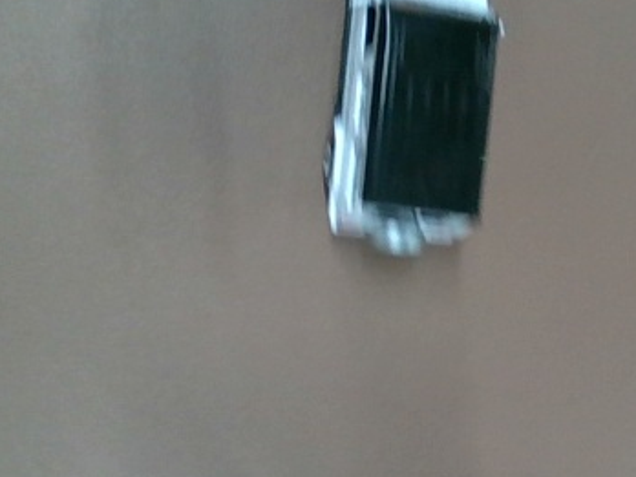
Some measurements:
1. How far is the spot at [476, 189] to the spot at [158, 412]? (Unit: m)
That's roughly 0.147 m.
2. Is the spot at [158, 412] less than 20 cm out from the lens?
no
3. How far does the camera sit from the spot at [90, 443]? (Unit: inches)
Close to 10.8 in.
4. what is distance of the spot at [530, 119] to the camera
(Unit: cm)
It's roughly 29.8 cm from the lens.
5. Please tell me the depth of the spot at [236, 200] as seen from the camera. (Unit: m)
I'd say 0.280 m.
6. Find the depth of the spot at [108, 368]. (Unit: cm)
Depth: 27.5 cm.
